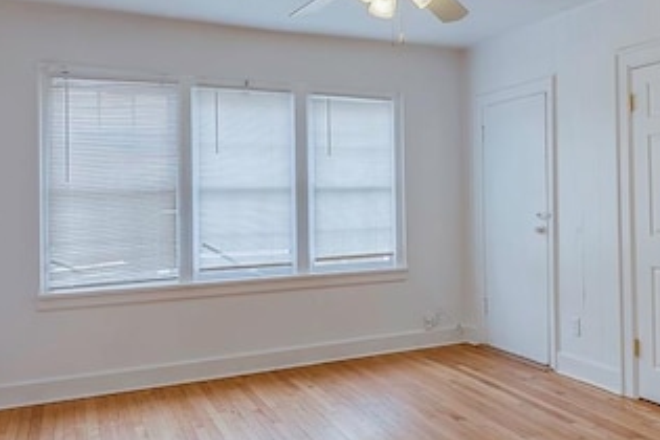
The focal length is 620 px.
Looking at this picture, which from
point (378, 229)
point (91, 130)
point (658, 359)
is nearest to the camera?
point (658, 359)

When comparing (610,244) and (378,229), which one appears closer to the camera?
(610,244)

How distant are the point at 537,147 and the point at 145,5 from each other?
290 cm

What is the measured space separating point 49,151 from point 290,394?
2217 millimetres

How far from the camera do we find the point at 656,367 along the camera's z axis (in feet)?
11.8

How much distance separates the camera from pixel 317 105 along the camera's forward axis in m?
4.91

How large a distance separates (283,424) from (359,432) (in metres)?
0.45

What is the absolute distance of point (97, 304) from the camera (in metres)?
4.31

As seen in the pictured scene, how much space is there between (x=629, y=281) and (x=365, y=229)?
2.11m

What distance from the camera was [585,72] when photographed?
3.99 m

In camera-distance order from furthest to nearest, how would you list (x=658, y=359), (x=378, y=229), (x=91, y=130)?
(x=378, y=229)
(x=91, y=130)
(x=658, y=359)

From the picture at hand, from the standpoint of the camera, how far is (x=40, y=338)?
4.21 meters

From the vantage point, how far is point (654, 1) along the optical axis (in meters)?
3.45

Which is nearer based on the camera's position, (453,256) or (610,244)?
(610,244)

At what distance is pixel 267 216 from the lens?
4781 mm

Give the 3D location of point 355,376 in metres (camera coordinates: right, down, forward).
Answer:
(0.20, 1.11, 4.50)

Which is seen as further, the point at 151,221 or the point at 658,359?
the point at 151,221

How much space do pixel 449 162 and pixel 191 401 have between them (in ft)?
9.22

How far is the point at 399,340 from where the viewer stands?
513cm

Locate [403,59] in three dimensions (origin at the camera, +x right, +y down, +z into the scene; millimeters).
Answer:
(634, -1356, 5129)

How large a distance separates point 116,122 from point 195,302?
1.36 meters

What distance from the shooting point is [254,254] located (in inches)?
187

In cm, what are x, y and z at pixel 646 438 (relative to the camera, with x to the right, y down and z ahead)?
(166, 114, 316)
